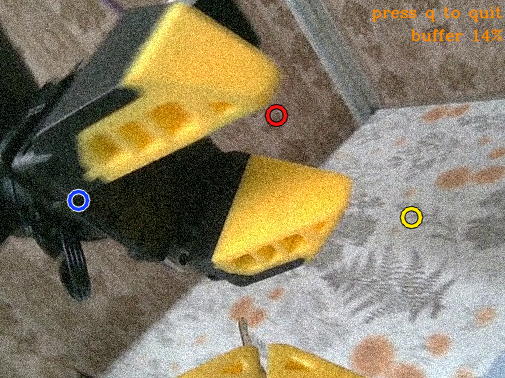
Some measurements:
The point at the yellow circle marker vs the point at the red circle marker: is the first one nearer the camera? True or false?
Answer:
true
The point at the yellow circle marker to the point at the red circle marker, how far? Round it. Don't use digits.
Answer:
fifteen inches
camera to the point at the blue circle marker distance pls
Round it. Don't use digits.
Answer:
six inches
